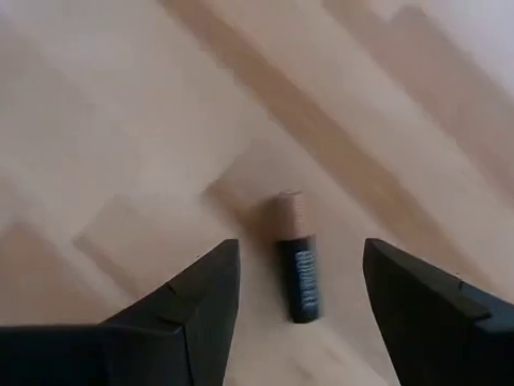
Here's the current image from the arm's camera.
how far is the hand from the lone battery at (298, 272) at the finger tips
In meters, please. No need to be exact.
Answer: 0.03 m.
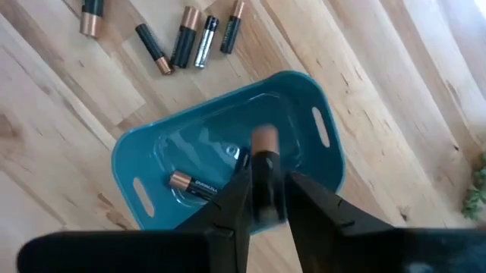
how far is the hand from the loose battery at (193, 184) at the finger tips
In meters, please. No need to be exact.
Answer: 0.13 m.
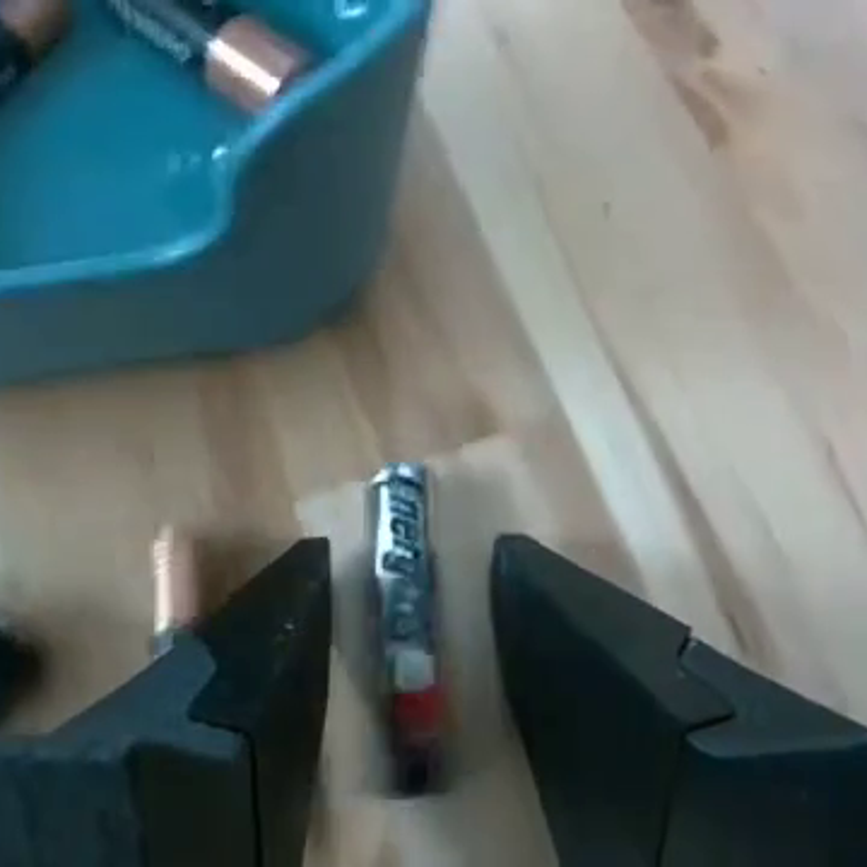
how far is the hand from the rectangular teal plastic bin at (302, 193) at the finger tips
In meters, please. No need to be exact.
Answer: 0.05 m.
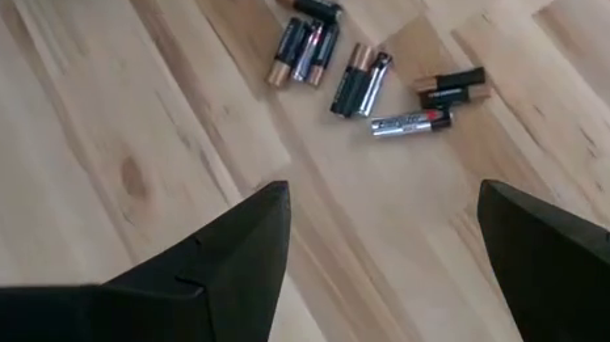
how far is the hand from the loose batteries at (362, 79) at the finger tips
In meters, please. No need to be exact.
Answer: 0.18 m.
